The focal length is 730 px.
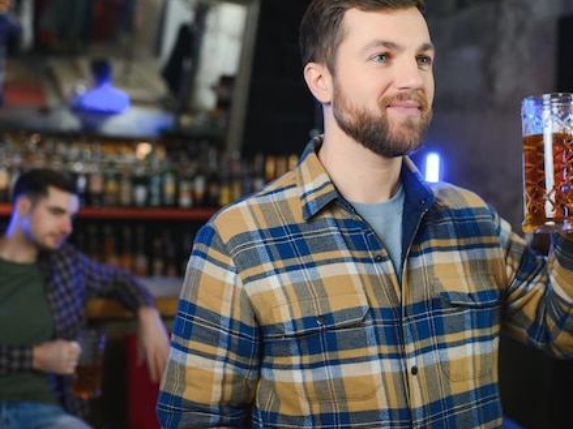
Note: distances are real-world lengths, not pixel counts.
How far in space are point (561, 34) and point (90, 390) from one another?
127 inches

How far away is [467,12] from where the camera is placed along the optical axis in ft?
16.4

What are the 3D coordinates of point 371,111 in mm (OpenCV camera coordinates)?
(150, -182, 1294)

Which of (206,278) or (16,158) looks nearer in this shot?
(206,278)

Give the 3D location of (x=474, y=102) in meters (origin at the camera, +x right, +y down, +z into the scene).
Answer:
(1.26, -0.75, 4.93)

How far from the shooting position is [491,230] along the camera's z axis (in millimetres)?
1497

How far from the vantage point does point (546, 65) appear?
14.1 feet

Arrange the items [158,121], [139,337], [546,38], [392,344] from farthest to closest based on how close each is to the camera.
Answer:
1. [158,121]
2. [546,38]
3. [139,337]
4. [392,344]

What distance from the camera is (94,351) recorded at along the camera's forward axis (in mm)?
2344

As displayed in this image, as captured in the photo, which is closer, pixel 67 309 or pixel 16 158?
pixel 67 309

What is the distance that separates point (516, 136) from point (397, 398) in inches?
140

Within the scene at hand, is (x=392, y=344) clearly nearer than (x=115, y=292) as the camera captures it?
Yes

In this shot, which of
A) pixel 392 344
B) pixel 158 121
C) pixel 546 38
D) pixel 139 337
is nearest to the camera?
pixel 392 344

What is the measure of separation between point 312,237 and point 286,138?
14.4ft

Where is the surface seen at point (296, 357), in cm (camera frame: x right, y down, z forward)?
(2, 25, 128)

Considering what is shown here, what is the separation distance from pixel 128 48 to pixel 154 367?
300cm

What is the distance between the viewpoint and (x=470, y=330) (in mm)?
1376

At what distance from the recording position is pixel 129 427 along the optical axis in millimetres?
2790

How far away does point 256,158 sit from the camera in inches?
215

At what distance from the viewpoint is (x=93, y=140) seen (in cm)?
494

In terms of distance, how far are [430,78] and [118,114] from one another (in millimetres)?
3883

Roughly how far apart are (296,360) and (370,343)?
13 cm

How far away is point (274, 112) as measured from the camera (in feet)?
18.5
